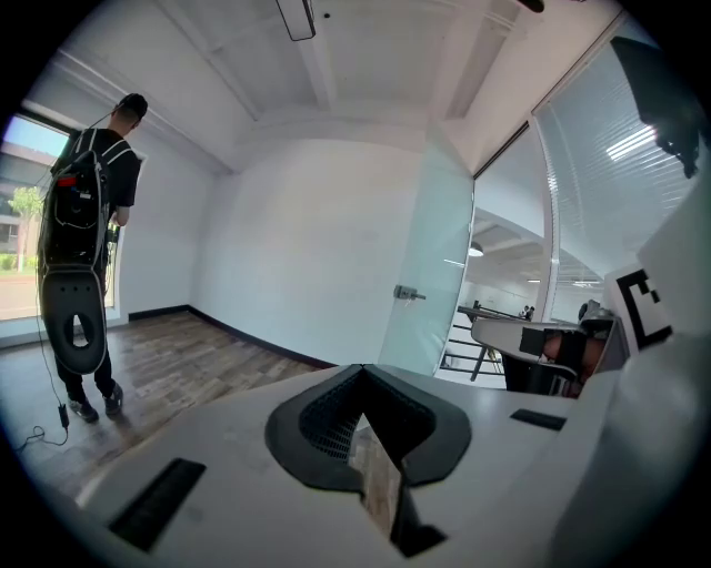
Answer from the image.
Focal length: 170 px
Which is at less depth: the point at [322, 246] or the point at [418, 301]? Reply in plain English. The point at [418, 301], it seems.
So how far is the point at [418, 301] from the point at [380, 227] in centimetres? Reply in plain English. About 84 cm apart.
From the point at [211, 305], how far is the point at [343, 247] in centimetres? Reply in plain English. Somewhere around 187 cm.
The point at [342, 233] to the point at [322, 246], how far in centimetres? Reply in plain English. That's roughly 23 cm.
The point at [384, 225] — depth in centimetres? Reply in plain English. Roughly 155 cm.
